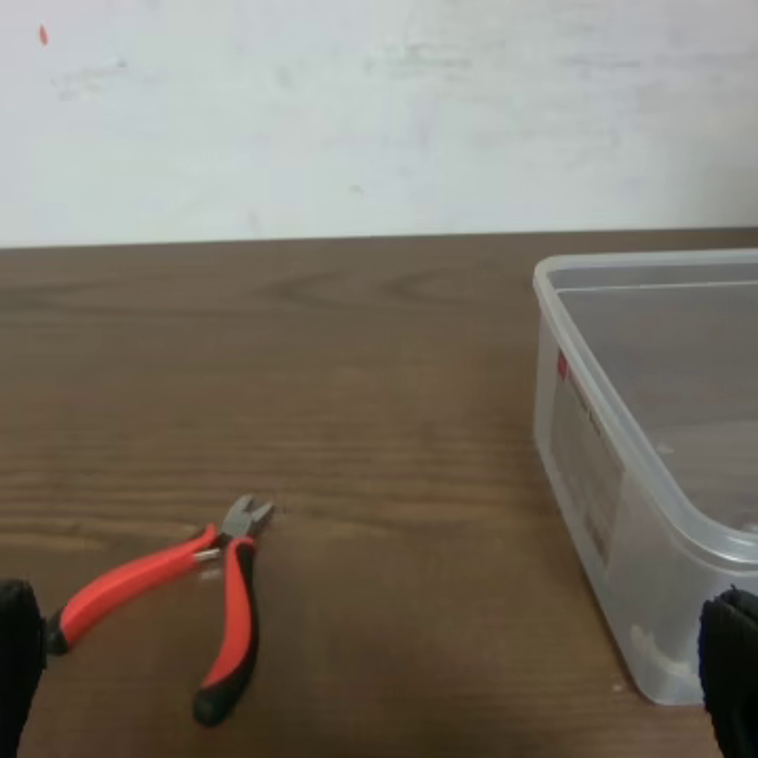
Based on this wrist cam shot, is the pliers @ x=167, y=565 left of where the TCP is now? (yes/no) yes
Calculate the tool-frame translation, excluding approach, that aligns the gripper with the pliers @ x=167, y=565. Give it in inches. Shift 3.5 inches left and 5.1 inches down.
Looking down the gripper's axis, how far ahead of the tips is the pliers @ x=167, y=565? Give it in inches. The pliers @ x=167, y=565: 6.2 inches.
